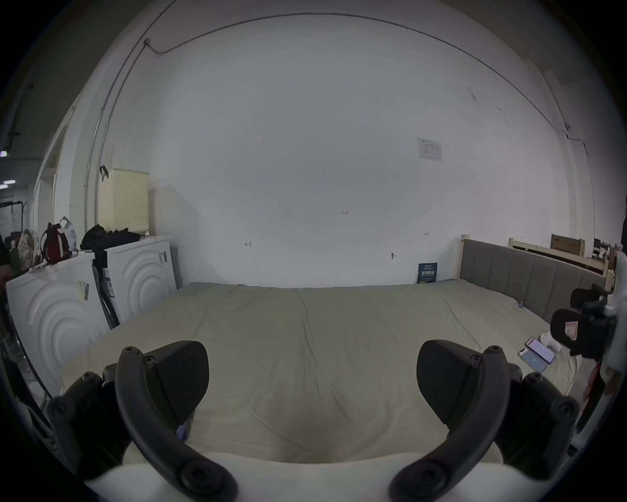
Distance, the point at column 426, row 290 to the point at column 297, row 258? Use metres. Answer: about 0.848 m
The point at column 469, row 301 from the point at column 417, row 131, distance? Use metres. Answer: about 1.201 m
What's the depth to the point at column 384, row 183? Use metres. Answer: about 1.126 m
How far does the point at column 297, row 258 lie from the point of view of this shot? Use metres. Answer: about 1.207 m
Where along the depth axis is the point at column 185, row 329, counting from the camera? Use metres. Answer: about 0.589 m
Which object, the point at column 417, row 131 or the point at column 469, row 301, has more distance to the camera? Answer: the point at column 417, row 131
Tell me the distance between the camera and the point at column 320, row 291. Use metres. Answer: about 1.051 m
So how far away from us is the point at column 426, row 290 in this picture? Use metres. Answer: about 0.987 m
